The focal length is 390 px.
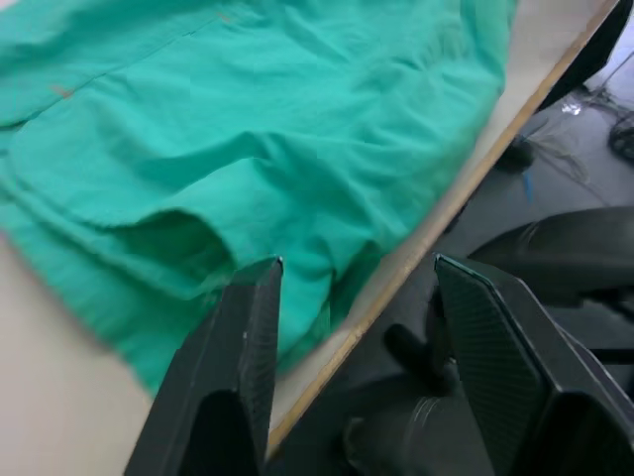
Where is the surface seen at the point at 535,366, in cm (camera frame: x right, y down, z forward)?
(3.5, 2.1, 6.2)

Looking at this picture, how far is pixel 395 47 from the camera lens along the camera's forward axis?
0.687 feet

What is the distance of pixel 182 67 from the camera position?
0.737 ft

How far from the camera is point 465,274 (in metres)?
0.087

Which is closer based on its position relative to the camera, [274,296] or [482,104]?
[274,296]

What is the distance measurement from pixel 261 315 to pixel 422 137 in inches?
5.01

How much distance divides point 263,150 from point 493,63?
154mm

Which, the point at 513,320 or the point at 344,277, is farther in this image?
the point at 344,277

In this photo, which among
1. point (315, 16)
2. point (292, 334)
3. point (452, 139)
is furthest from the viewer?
point (315, 16)

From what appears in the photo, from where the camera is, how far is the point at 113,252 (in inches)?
5.34

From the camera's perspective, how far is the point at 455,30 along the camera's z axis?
8.73 inches

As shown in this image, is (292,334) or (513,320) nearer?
(513,320)

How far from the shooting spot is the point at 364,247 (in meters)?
0.145

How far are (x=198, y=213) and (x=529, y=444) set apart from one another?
102 mm

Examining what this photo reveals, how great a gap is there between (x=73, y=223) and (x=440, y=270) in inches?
5.12

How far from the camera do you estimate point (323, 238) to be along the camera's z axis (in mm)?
142

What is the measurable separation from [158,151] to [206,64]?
9.1cm

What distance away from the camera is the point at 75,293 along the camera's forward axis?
146mm

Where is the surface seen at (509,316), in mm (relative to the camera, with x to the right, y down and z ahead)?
(34, 14, 69)

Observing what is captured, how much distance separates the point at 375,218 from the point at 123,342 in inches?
4.09

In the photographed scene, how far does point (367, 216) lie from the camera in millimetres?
146

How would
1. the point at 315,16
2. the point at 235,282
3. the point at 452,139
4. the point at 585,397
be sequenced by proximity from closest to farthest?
the point at 585,397, the point at 235,282, the point at 452,139, the point at 315,16

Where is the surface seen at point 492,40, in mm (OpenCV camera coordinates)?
(106, -118, 231)
